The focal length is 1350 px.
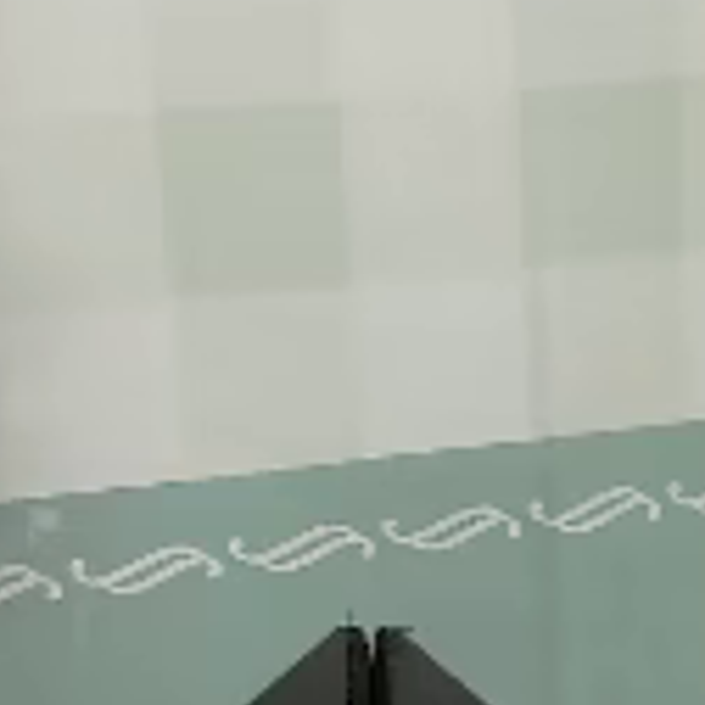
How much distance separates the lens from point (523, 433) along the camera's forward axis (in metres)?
0.31

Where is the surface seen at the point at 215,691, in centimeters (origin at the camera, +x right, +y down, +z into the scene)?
(-3.1, 7.7, 30.3)

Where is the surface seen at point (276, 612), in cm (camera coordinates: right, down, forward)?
(-1.7, 5.9, 30.4)

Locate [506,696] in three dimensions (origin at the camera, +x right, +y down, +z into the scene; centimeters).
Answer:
(3.7, 8.3, 31.7)

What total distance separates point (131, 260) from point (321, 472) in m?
0.06

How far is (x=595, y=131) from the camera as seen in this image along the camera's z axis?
1.015 ft

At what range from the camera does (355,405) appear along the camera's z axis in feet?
1.00

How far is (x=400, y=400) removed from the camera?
1.003ft

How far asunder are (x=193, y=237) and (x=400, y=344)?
0.05m

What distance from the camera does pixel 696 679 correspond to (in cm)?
32.6

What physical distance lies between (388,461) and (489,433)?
0.081ft

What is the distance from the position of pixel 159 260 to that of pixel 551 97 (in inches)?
3.73

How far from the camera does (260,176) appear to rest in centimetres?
29.5

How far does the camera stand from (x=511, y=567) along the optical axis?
314 millimetres

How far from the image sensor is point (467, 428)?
309 millimetres

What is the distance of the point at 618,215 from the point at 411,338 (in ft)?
0.18

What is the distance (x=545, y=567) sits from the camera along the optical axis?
1.037 ft

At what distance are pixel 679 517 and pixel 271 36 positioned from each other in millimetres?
147
